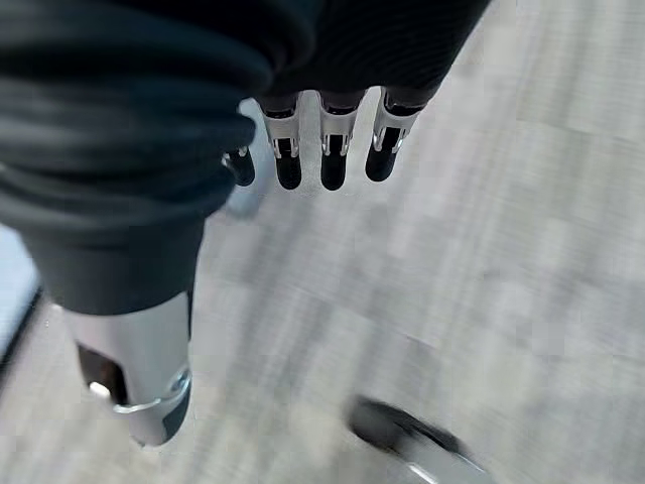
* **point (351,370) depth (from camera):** 69.2cm
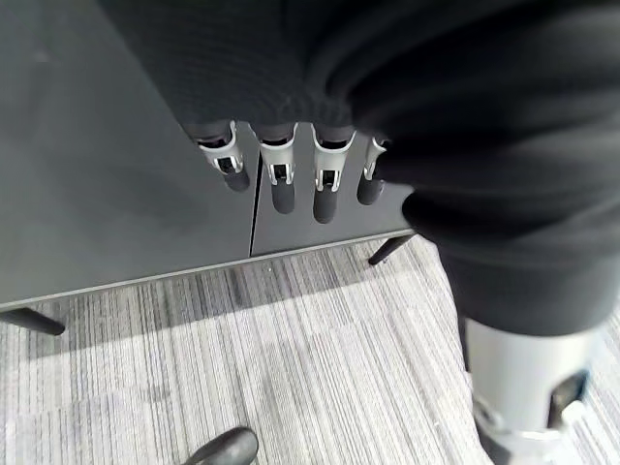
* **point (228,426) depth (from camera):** 60.6cm
